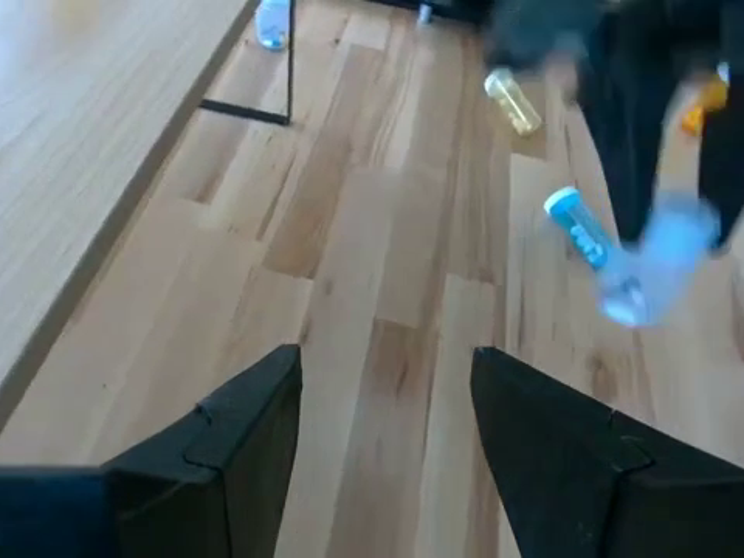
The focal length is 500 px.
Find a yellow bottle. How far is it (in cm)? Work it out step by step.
Pixel: (504, 90)
Edge pixels: (491, 71), (531, 132)
Size in the image = sqrt((531 - 491)^2 + (132 - 71)^2) = 73 px
True size ≈ 6.8 cm
Distance = focal length * true size / size in the image = 500 * 6.8 / 73 = 46.6 cm
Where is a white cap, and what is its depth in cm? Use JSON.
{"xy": [569, 191], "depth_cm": 38.0}
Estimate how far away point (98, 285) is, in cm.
32.5
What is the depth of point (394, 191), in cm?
39.8
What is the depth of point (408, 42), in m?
0.516
